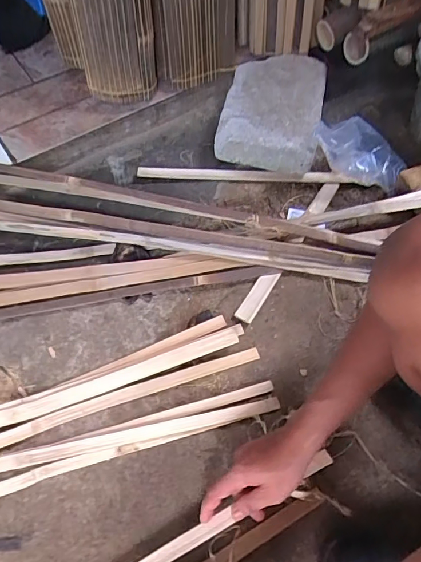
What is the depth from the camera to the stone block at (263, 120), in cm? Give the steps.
Edge pixels: (273, 56), (273, 171)
Physical span parallel to the image plane: about 24.6 cm
Apparent span = 171 - 56 = 115 px
Focal length: about 420 px
Distance = focal length * physical span / apparent span = 420 * 24.6 / 115 = 89.8 cm
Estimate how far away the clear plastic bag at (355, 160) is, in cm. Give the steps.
Edge pixels: (316, 127), (405, 169)
Physical span parallel to the image plane: about 19.1 cm
Apparent span = sqrt((405 - 316)^2 + (169 - 127)^2) = 98 px
Distance = focal length * physical span / apparent span = 420 * 19.1 / 98 = 81.9 cm
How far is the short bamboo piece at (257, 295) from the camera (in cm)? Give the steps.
Edge pixels: (278, 273), (244, 323)
Physical span parallel to the image plane: about 10.4 cm
Apparent span = sqrt((278 - 244)^2 + (323 - 273)^2) = 60 px
Distance = focal length * physical span / apparent span = 420 * 10.4 / 60 = 72.8 cm
